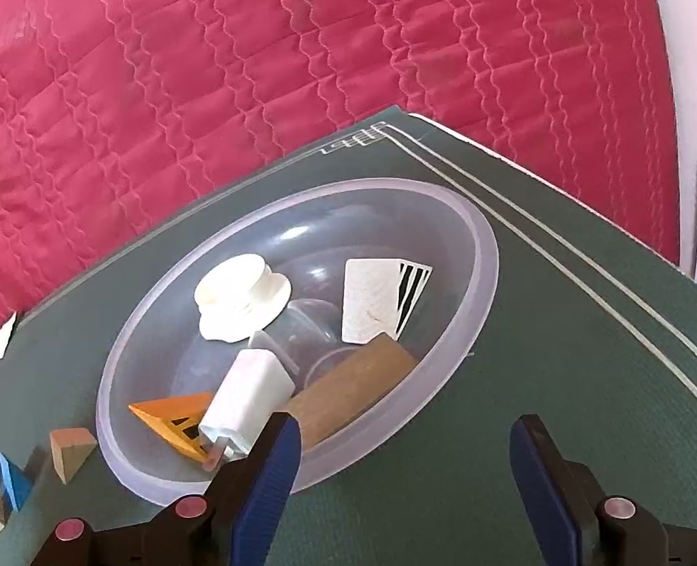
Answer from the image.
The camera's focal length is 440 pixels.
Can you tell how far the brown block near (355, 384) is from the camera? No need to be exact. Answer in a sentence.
The depth is 17 cm.

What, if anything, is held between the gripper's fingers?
Nothing

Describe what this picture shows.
A robot gripper is over a dark green surface with a translucent bowl holding blocks and white items, in front of quilted red fabric.

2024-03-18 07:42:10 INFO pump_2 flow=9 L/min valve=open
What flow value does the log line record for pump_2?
9 L/min

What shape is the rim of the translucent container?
Round

